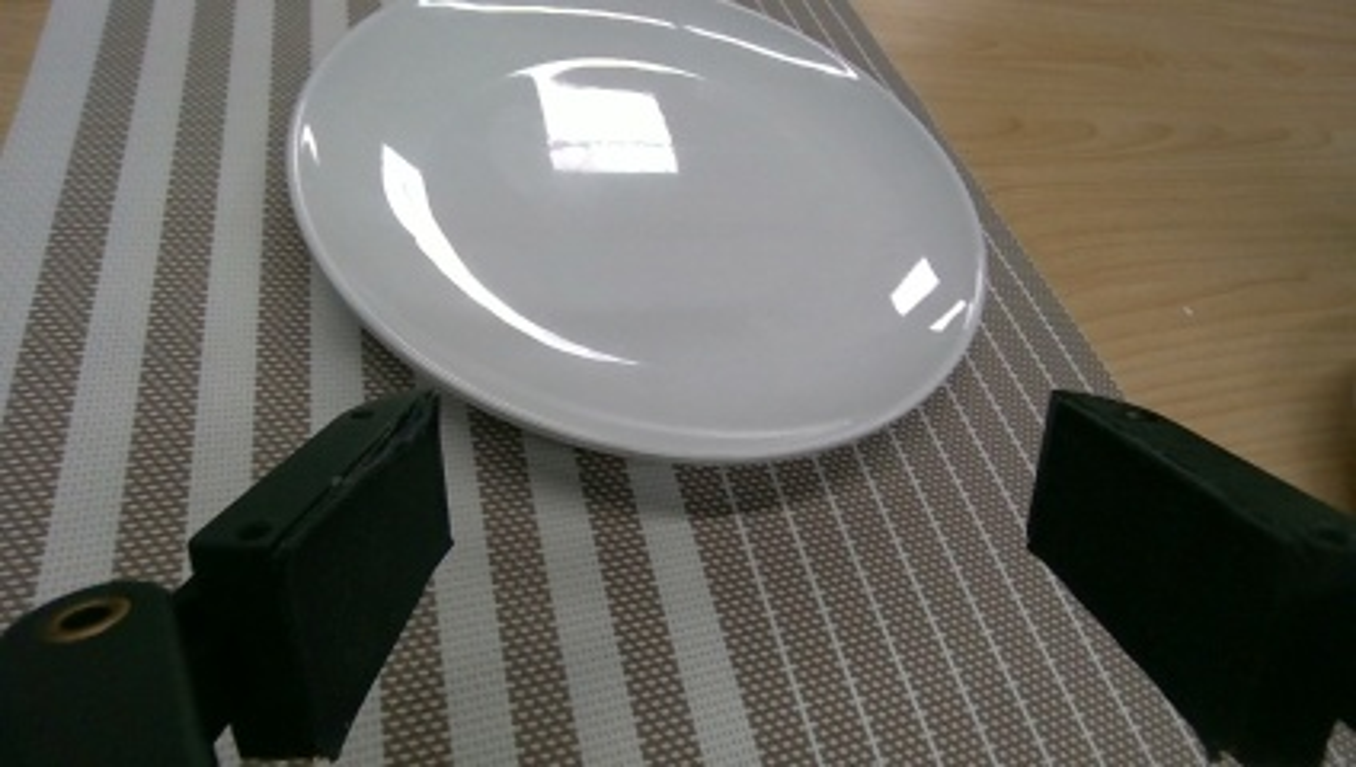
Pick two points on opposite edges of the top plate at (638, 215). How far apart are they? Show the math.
Actual size ≈ 19.0 cm
Opposite edges: (305, 230), (980, 230)
Size in the image = 980 - 305 = 675 px
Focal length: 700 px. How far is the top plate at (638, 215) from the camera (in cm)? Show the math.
Distance = focal length × actual size / size in the image = 700 × 19.0 / 675 = 19.7 cm
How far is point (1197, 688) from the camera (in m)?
0.068
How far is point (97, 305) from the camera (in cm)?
15.7
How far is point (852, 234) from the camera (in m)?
0.227
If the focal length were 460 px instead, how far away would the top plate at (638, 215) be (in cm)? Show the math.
Distance = focal length × actual size / size in the image = 460 × 19.0 / 675 = 12.9 cm
